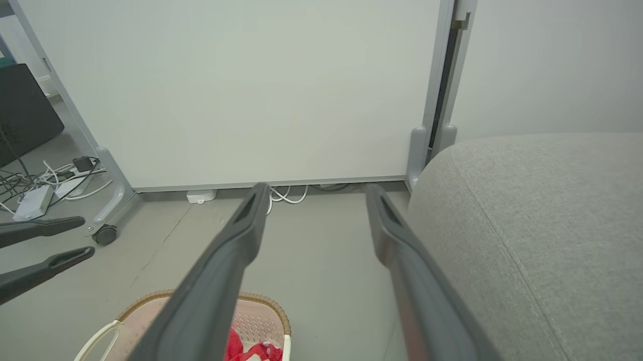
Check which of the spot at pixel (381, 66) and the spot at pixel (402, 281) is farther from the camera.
the spot at pixel (381, 66)
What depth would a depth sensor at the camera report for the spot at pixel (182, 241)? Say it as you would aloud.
seven hundred twenty-two millimetres
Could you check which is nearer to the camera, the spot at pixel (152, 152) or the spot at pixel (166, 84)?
the spot at pixel (166, 84)
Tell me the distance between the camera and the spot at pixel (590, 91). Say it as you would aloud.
five hundred seventy-four millimetres
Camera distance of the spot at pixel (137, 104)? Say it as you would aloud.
six hundred fifty-six millimetres
